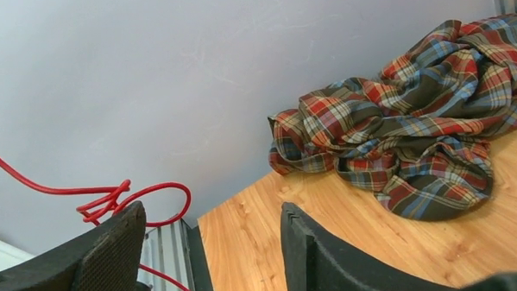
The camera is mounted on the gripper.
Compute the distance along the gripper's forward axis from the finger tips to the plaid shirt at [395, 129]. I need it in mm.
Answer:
~259 millimeters
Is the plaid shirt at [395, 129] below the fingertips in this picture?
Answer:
no
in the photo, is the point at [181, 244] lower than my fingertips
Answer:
yes
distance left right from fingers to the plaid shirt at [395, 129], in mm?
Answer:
220 millimeters to the right
